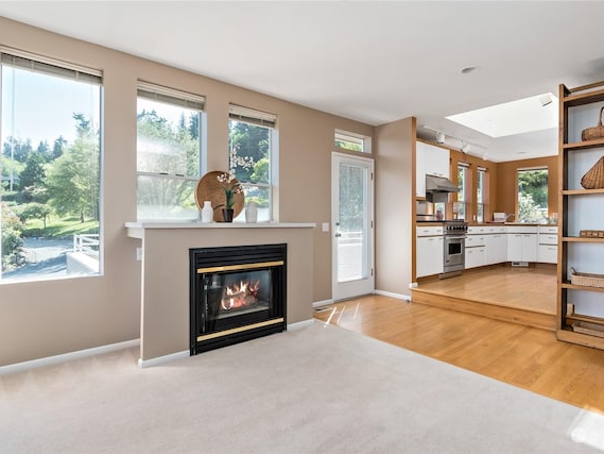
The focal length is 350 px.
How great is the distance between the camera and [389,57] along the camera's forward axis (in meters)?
3.07

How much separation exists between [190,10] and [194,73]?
1104 mm

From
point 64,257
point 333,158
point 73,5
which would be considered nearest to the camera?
point 73,5

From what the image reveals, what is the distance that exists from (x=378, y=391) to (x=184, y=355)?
1.61 metres

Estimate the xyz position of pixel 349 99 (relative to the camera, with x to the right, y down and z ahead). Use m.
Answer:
(0.57, -1.52, 4.15)

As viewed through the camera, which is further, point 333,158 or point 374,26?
point 333,158

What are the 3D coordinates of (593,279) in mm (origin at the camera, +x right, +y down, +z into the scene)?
(2633, 469, 3087)

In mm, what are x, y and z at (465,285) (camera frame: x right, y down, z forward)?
(2442, 871, 5154)

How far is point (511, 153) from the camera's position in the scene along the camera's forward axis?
7.12 m

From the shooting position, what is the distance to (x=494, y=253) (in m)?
6.94

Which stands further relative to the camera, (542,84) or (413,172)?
(413,172)

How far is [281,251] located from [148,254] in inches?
51.6

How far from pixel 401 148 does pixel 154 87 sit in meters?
3.27

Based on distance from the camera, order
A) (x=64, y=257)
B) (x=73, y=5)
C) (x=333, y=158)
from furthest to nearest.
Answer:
(x=333, y=158) > (x=64, y=257) > (x=73, y=5)

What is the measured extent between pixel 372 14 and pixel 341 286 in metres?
3.39

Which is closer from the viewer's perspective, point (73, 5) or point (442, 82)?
point (73, 5)

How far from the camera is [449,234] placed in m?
5.72

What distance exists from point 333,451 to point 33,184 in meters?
2.88

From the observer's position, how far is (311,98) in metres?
4.15

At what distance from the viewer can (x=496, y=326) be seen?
3.66 meters

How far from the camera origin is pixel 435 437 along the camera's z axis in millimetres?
1809

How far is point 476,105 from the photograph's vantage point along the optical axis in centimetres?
430

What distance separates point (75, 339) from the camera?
9.46 feet
